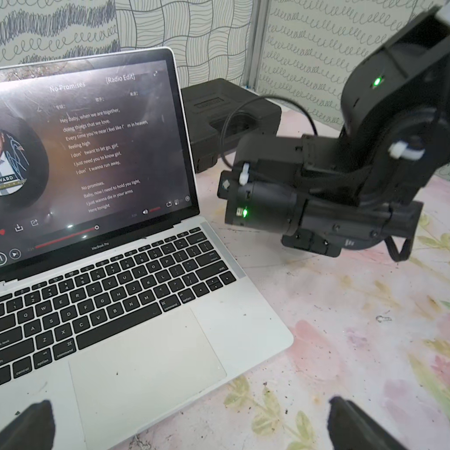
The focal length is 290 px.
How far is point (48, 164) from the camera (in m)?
0.338
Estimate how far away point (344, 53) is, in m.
0.643
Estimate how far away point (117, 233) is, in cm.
39.2
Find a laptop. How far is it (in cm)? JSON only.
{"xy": [122, 315], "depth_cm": 32.8}
